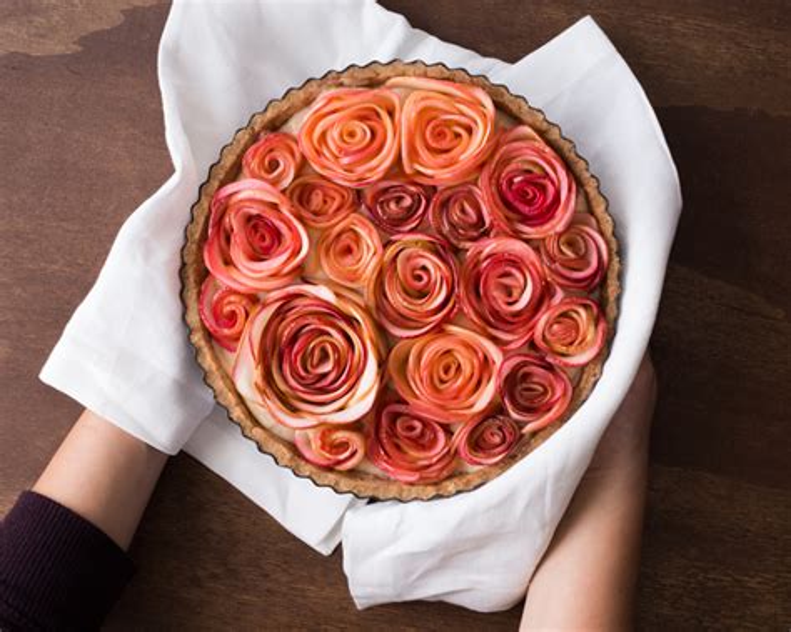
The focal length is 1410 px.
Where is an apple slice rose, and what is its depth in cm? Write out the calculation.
Location: (309, 359)
Endpoints: (239, 351), (379, 366)
Span in pixels = √((379 − 239)² + (366 − 351)²) = 141 px
Real span ≈ 7.7 cm
Depth = focal length × real span ÷ span in pixels = 1410 × 7.7 ÷ 141 = 77.0 cm
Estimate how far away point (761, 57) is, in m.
0.916
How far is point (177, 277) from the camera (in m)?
0.824
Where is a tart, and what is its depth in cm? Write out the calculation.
Location: (399, 279)
Endpoints: (356, 69), (446, 496)
Span in pixels = √((446 − 356)² + (496 − 69)²) = 436 px
Real span ≈ 24.1 cm
Depth = focal length × real span ÷ span in pixels = 1410 × 24.1 ÷ 436 = 77.9 cm
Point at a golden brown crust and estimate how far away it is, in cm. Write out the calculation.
Location: (197, 275)
Endpoints: (291, 469), (471, 75)
Span in pixels = √((471 − 291)² + (469 − 75)²) = 433 px
Real span ≈ 24.4 cm
Depth = focal length × real span ÷ span in pixels = 1410 × 24.4 ÷ 433 = 79.5 cm
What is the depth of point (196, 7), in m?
0.863
